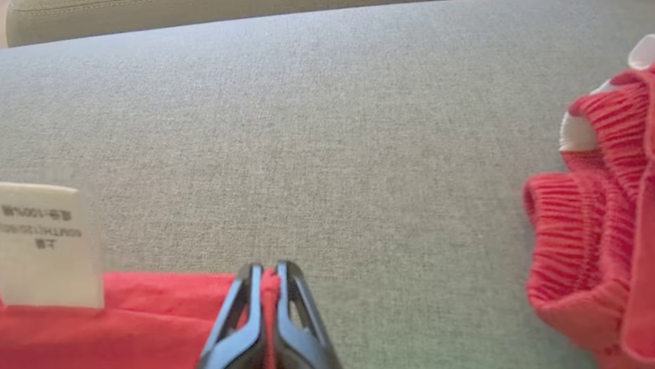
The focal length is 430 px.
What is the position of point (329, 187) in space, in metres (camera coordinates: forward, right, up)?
(0.194, 0.000, -0.001)

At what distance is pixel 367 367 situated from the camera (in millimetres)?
140

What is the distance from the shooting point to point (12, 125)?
0.245 meters

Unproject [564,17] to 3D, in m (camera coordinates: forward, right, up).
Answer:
(0.311, 0.150, 0.105)

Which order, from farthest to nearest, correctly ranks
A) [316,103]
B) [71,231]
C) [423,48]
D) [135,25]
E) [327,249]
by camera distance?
[135,25] > [423,48] > [316,103] > [327,249] > [71,231]

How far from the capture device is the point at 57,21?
0.503 m

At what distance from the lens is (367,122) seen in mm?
224

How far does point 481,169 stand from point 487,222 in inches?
1.15

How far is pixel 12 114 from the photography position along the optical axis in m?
0.255

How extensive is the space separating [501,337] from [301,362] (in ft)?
0.325

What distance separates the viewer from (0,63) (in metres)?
0.323

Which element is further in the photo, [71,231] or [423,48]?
[423,48]

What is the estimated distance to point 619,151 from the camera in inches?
6.35

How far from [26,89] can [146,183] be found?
159 mm

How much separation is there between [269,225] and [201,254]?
3.1cm

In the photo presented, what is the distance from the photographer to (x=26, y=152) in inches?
8.81

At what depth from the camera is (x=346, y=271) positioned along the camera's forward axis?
0.537ft

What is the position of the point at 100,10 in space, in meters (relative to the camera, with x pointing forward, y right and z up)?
(0.498, -0.266, 0.207)

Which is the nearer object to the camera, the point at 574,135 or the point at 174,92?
the point at 574,135

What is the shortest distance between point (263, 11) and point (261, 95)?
286 millimetres

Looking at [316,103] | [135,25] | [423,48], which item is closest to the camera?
[316,103]

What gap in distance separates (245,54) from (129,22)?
0.972 feet

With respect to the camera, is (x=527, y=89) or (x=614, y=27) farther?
(x=614, y=27)
